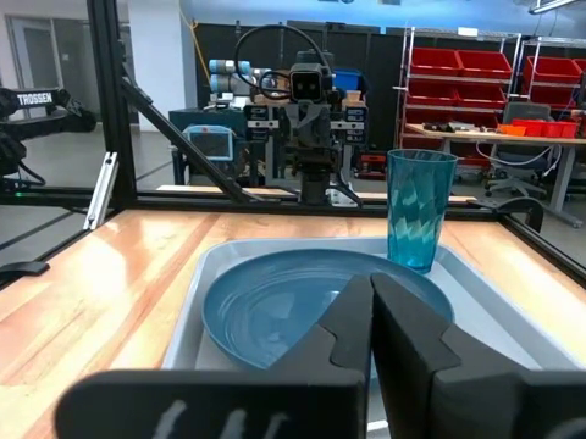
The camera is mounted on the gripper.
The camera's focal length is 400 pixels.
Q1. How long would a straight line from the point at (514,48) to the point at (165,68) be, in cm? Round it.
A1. 339 centimetres.

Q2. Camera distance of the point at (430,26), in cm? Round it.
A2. 358 centimetres.

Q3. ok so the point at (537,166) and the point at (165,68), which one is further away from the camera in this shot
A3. The point at (165,68).

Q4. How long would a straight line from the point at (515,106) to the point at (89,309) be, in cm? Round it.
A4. 367 centimetres.

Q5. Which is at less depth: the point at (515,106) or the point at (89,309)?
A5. The point at (89,309).

